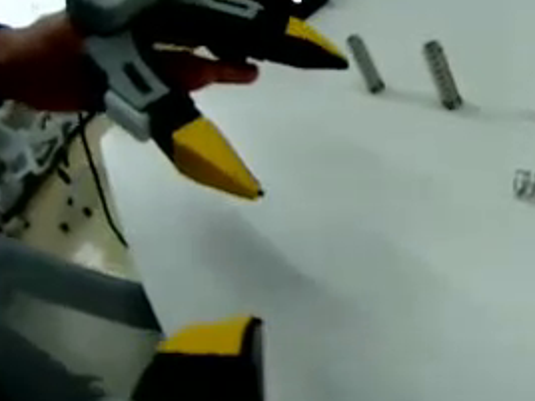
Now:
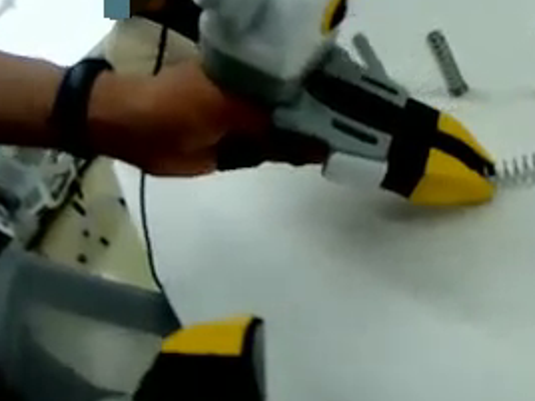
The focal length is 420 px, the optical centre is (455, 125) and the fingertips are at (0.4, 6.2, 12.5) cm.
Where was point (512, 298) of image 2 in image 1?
[505, 311]
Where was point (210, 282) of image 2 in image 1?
[191, 275]
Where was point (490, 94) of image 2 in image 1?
[484, 111]
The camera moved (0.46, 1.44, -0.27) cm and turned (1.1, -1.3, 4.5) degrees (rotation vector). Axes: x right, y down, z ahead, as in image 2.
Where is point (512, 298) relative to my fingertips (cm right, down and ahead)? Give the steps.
Match in image 1: (505, 311)
Lens distortion: too large to triangulate
Estimated depth ≈ 20.0 cm
Right of the camera ≈ 2.9 cm
Down from the camera ≈ 8.8 cm
Offset = (right, down, depth) − fingertips = (2.9, 8.8, 20.0) − (0.4, 6.2, 12.5) = (2.5, 2.6, 7.5) cm
Would closing now pinch that exact spot? no
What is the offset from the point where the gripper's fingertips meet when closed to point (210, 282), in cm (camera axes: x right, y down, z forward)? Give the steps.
Match in image 1: (191, 275)
Lens distortion: too large to triangulate
Estimated depth ≈ 28.0 cm
Right of the camera ≈ -19.8 cm
Down from the camera ≈ 12.6 cm
Offset = (right, down, depth) − fingertips = (-19.8, 12.6, 28.0) − (0.4, 6.2, 12.5) = (-20.2, 6.4, 15.5) cm
Would closing now pinch that exact spot? no
